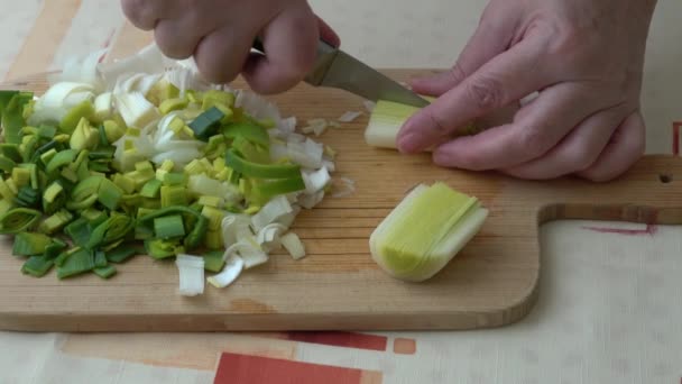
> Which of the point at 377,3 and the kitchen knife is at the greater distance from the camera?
the point at 377,3
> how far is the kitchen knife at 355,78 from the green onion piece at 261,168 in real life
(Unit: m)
0.089 metres
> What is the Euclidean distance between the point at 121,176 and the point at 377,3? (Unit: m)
0.268 metres
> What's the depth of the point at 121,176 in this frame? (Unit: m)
0.673 metres
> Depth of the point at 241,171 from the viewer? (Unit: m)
0.668 metres
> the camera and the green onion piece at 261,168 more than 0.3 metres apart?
yes
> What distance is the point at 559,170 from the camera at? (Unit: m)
0.677 metres
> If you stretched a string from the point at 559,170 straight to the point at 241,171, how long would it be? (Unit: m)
0.171 metres
